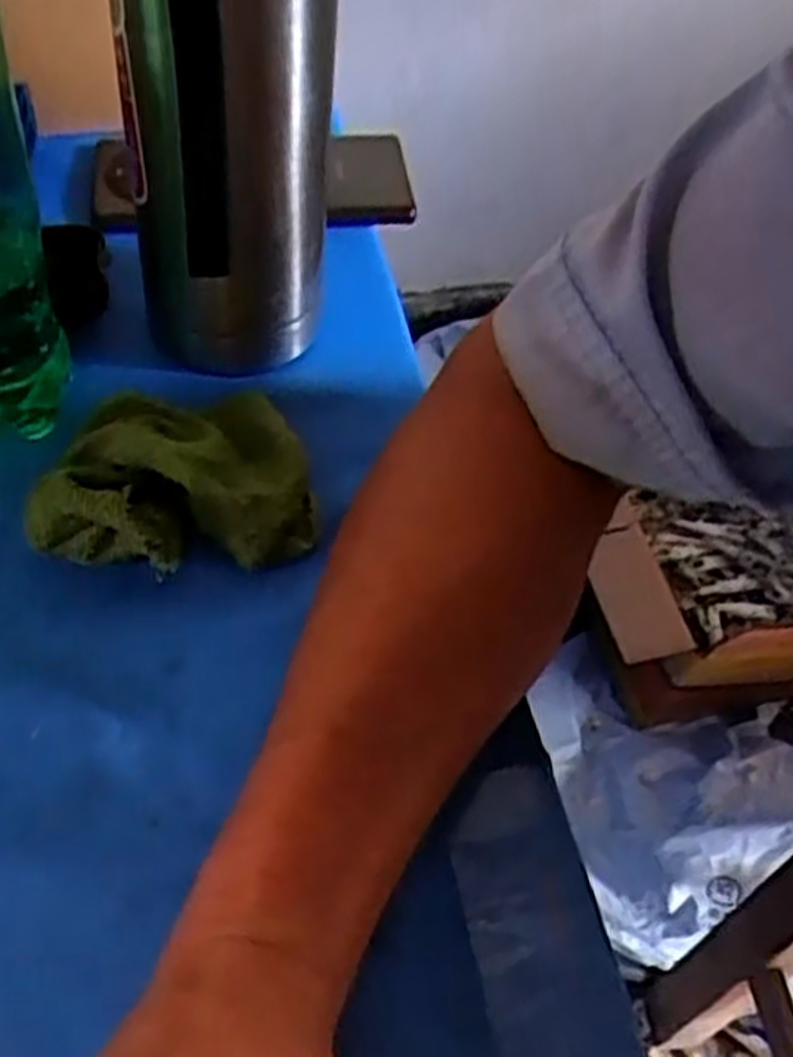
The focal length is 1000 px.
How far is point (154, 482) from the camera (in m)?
0.363
